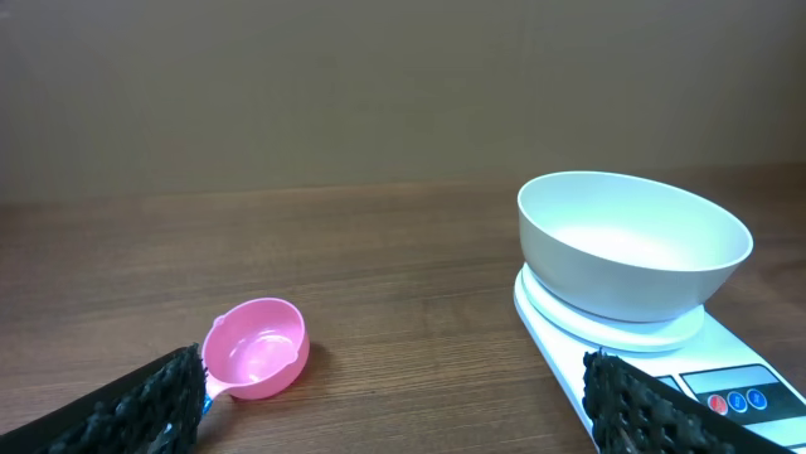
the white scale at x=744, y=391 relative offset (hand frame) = 9.1 in to the right, then 5.8 in down, then 5.0 in forward
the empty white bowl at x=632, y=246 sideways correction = 8.5 in to the right
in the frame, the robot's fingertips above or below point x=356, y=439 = above
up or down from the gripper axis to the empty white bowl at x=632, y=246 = down
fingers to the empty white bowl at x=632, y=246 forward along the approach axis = 10.5 in
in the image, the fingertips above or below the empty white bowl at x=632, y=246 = below
